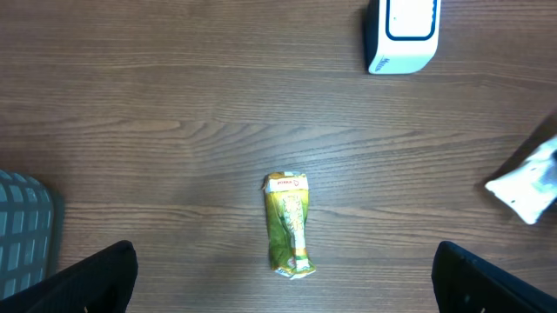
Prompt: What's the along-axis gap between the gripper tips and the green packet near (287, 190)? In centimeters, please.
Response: Approx. 24.3 cm.

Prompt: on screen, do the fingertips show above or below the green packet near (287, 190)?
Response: Below.

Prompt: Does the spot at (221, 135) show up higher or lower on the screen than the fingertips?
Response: Higher.

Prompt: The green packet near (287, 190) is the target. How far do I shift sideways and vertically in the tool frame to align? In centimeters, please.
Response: Right: 1.0 cm, down: 13.0 cm.

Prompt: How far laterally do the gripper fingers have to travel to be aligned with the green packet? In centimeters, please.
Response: Right: 1.0 cm.

